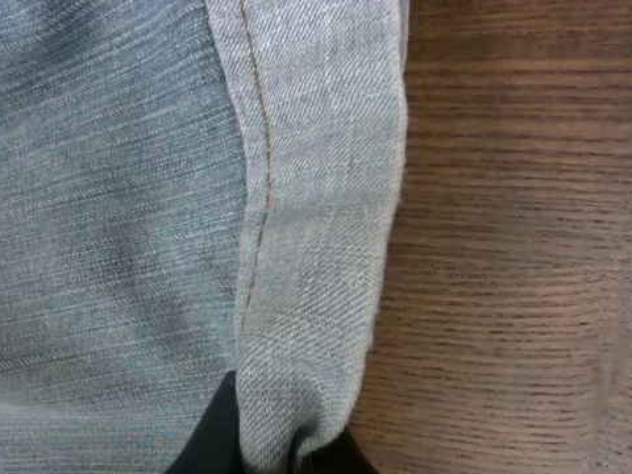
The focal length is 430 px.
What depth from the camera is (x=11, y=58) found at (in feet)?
0.34

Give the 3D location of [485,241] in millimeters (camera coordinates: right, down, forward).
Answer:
(39, 1, 103)

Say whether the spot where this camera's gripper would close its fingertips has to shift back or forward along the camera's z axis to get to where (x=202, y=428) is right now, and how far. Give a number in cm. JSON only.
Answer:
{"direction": "back", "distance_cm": 2.9}

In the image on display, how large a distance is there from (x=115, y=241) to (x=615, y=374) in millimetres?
125

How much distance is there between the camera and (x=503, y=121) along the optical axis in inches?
3.91

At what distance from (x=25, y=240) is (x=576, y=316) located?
0.14 m

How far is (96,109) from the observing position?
0.10 metres

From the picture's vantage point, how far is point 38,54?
0.10 meters

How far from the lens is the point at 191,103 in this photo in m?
0.10

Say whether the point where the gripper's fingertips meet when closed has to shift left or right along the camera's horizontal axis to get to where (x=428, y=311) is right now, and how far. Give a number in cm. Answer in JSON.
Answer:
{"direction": "right", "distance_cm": 3.6}

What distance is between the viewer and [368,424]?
0.362 feet

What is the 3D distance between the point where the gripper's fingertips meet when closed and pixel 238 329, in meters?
0.02

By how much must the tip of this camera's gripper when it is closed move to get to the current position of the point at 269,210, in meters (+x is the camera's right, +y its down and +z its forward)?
(-0.003, -0.041, 0.007)

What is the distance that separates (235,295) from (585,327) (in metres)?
0.08

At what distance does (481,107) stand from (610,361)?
0.215 ft

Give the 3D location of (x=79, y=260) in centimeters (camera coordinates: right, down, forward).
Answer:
(-6.4, 0.6, 11.0)

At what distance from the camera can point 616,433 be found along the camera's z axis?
0.11 meters

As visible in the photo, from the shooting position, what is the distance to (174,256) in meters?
0.11

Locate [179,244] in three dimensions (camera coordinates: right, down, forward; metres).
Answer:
(-0.035, 0.002, 0.106)

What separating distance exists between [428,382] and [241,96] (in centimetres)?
8.3

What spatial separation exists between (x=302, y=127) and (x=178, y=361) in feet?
0.22

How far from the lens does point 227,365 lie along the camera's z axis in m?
0.11
